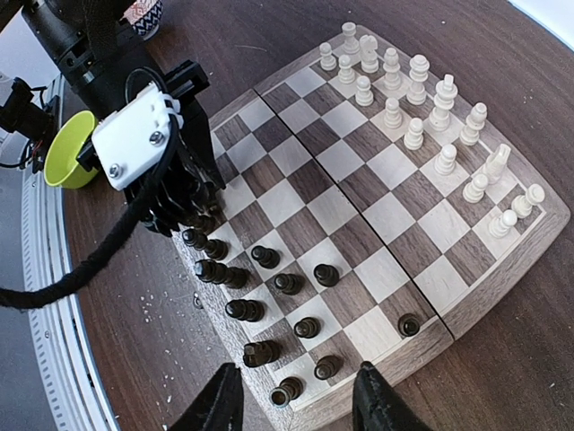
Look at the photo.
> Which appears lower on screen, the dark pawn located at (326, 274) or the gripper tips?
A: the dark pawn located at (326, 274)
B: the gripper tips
B: the gripper tips
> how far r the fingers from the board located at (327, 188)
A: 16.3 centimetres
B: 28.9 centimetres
A: 16.3 centimetres
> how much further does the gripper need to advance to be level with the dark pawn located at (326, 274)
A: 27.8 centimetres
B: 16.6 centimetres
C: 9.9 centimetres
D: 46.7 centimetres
C: 9.9 centimetres
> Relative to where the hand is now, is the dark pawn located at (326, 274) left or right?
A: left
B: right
B: right
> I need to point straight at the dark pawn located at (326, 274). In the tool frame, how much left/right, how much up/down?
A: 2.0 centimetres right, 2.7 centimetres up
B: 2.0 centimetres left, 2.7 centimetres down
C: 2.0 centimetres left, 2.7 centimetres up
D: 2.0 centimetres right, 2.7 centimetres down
D: 2.0 centimetres right, 2.7 centimetres down
